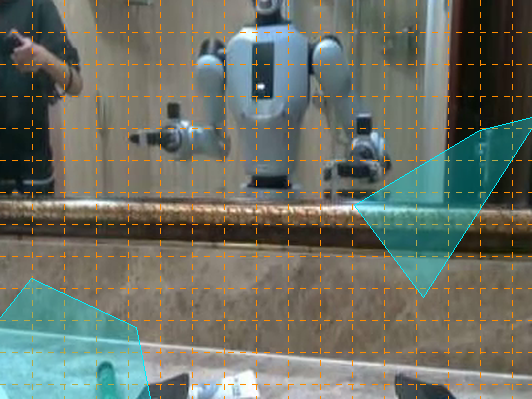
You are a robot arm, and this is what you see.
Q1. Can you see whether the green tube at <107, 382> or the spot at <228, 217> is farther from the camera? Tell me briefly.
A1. The spot at <228, 217> is farther.

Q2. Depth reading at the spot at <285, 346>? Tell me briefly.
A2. 64.8 cm, roughly.

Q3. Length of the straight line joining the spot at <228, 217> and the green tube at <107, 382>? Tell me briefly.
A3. About 23.5 cm apart.

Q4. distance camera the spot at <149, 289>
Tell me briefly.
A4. The camera is 68.9 cm from the spot at <149, 289>.

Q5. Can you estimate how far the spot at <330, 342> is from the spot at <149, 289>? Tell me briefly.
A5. Roughly 29.5 cm.

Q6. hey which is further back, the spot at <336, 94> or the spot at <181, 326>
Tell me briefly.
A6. The spot at <336, 94> is the farther one.

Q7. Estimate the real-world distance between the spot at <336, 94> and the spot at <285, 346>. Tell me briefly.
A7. It's about 94.5 cm.

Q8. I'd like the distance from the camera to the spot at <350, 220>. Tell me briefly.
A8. Looks like 59.8 cm.

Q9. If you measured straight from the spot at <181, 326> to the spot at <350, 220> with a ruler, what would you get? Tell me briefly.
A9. Around 29.7 cm, point to point.

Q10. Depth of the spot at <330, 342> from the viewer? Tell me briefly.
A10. 63.3 cm or so.

